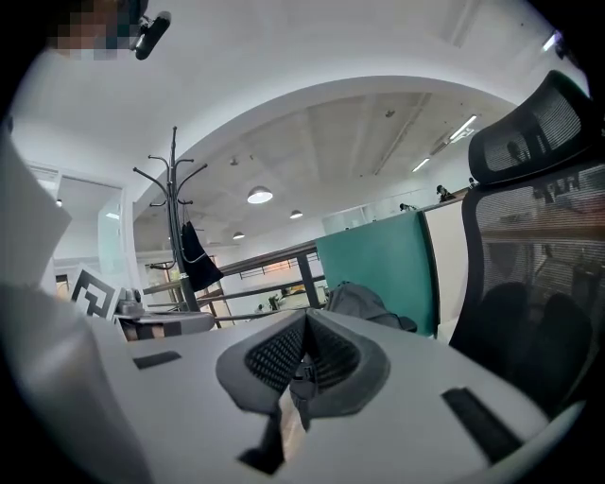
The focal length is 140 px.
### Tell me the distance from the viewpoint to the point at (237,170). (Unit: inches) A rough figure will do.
The distance from the camera to the point at (237,170) is 127 in.

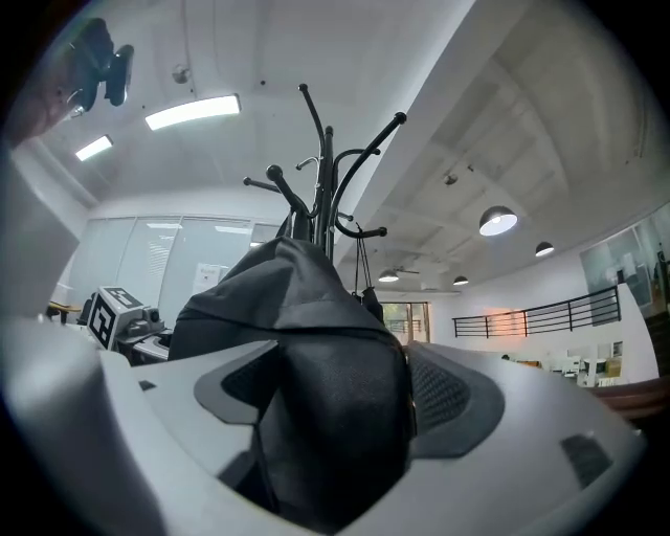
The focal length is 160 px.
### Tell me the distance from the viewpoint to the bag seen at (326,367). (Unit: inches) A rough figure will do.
The distance from the camera to the bag seen at (326,367) is 4 in.

